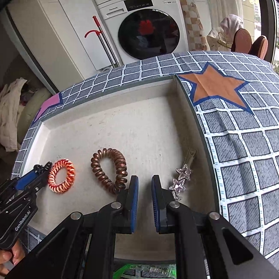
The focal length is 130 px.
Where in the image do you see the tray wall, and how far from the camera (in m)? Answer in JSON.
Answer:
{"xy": [192, 120], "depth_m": 0.130}

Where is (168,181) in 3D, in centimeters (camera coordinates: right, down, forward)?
(2.9, 4.2, 12.6)

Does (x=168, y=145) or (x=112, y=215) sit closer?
(x=112, y=215)

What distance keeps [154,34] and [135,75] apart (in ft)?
2.92

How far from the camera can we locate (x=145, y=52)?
953 mm

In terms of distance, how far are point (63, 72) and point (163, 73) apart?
0.90m

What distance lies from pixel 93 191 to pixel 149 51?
1.14 meters

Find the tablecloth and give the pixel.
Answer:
(264, 150)

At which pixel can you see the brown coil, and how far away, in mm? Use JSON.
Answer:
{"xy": [108, 169], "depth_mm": 151}

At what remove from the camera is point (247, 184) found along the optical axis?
9.6 cm

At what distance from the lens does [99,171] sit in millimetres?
139

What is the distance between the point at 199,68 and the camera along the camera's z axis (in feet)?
0.74

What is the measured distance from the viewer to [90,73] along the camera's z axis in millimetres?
993

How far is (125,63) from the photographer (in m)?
1.05

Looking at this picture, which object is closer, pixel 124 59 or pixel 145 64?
pixel 145 64

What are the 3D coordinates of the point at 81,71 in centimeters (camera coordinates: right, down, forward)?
(-44.3, -52.1, 83.4)

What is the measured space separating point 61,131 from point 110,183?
17.4 centimetres

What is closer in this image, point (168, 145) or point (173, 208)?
point (173, 208)

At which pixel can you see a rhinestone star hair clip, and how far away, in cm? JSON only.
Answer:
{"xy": [180, 180], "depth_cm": 11.6}

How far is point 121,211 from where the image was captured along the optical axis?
0.07 metres

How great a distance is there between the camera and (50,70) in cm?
73.2
